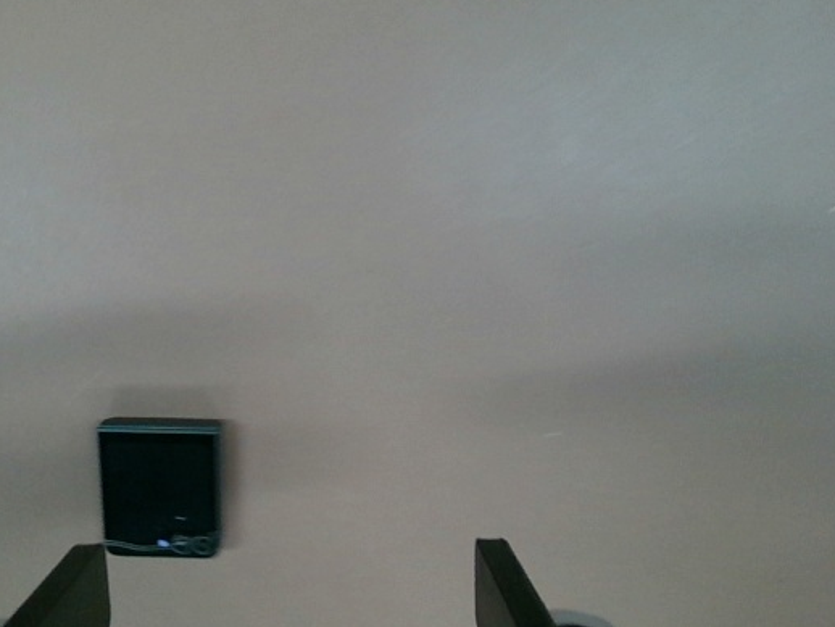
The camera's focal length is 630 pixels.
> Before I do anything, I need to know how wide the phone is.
About 0.072 m.
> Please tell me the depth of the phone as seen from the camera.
About 0.364 m.
